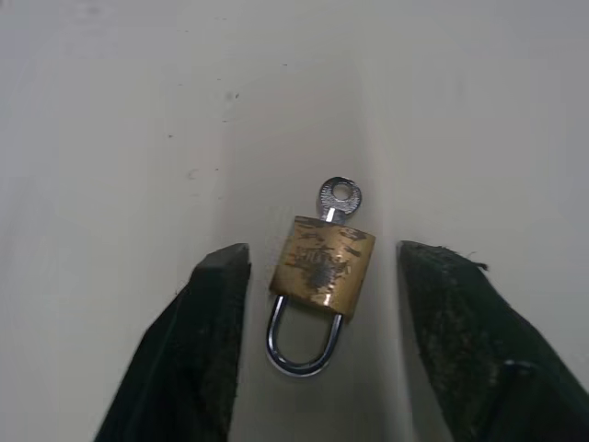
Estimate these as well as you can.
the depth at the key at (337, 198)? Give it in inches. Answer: ~4.2 inches.
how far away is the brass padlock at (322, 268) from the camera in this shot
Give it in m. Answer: ~0.092 meters.
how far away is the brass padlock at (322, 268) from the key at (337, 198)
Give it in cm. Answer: ~2.5 centimeters.
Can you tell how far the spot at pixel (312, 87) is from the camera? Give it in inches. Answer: ~5.1 inches.
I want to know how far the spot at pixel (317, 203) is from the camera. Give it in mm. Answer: ~113 millimeters.
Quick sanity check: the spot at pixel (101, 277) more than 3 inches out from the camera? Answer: Yes.
